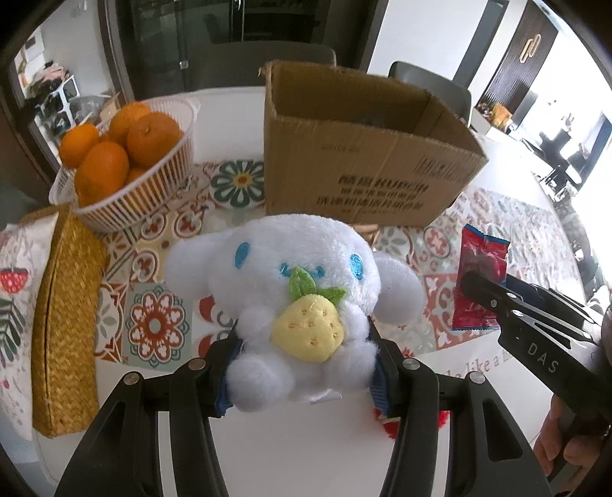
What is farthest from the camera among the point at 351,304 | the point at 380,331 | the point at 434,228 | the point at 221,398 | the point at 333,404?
the point at 434,228

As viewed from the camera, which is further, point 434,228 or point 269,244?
point 434,228

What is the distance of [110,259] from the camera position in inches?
9.19

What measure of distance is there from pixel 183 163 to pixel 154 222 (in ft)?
0.285

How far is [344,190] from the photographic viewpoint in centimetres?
22.3

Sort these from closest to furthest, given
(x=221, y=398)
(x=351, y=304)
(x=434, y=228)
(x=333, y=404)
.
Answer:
(x=221, y=398)
(x=351, y=304)
(x=333, y=404)
(x=434, y=228)

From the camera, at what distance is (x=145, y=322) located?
0.211 metres

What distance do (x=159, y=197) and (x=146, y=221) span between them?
39 millimetres

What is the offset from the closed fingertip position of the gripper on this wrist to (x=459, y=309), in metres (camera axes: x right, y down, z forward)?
(0.113, 0.001, 0.009)

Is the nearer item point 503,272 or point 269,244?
point 269,244

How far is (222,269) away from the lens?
0.329ft

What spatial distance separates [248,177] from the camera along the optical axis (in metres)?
0.309

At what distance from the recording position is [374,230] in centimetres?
26.0

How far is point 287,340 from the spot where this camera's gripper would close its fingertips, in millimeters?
49

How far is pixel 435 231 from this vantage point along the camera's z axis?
313 millimetres

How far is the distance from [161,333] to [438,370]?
1.050 feet

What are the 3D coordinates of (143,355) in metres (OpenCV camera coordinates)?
(-0.172, 0.103, 0.196)

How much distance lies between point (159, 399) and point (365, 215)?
0.263 meters

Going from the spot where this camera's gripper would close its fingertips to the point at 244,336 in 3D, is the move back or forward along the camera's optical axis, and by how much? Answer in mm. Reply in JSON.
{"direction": "back", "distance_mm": 43}

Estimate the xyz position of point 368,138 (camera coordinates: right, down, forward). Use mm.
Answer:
(51, -95, 161)

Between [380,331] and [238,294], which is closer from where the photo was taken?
[238,294]

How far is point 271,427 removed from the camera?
186 millimetres

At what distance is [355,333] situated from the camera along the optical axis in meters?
0.088

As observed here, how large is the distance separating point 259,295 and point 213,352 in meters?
0.030

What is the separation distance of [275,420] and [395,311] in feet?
0.536

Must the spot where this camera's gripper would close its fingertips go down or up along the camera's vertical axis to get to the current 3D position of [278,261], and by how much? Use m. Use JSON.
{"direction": "up", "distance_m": 0.034}

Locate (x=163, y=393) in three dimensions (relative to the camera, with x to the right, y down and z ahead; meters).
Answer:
(-0.050, 0.048, 0.063)
